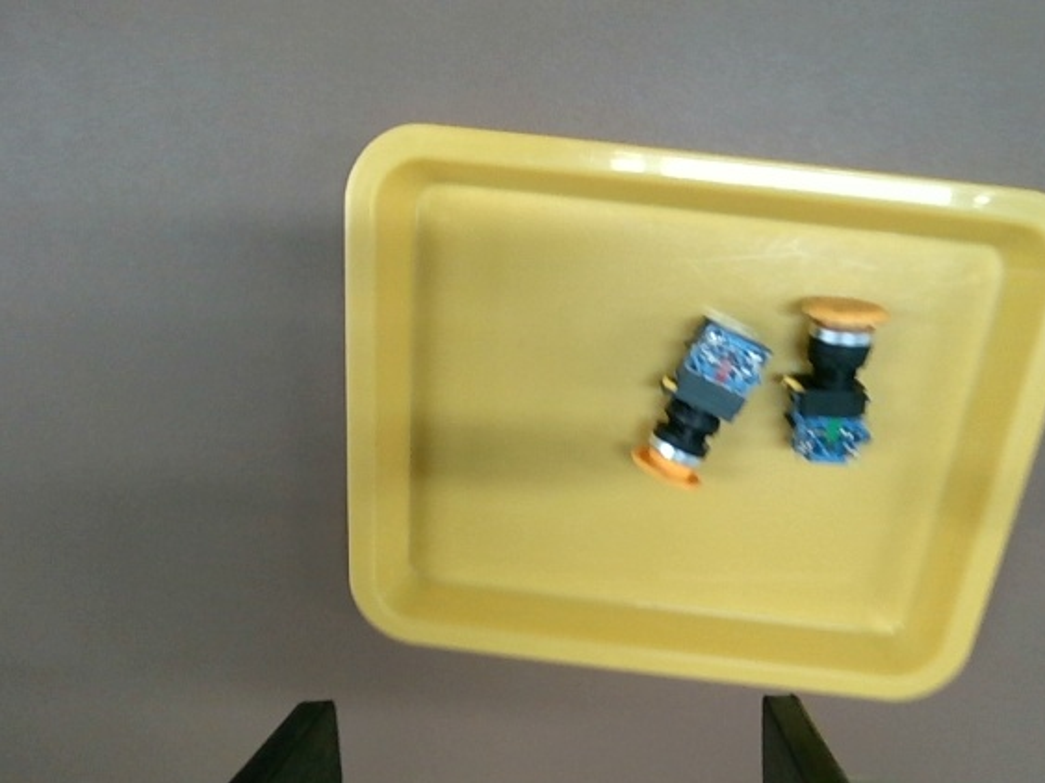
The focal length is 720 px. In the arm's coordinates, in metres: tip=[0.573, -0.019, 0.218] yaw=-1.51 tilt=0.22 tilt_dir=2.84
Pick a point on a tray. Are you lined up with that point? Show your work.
Tray: pixel (483, 613)
Going straight down, the gripper lands at: (605, 429)
Offset right in the image ≈ -0.068 m
Offset up in the image ≈ -0.103 m
Image right, in the arm's axes = (cos(yaw), sin(yaw)) = (cos(-1.51), sin(-1.51)) = (0.061, -0.998)
Image up, in the arm's axes = (-sin(yaw), cos(yaw)) = (0.998, 0.061)
Move = offset right · image right + offset up · image up = -0.068 · (0.061, -0.998) + (-0.103) · (0.998, 0.061) = (-0.107, 0.062) m
Goal = tip + move = (0.573, -0.019) + (-0.107, 0.062) = (0.466, 0.043) m
Length of the move = √((-0.107)² + 0.062²) = 0.124 m
Lined up (within 0.02 m)? 0.124 ≥ 0.02, so no
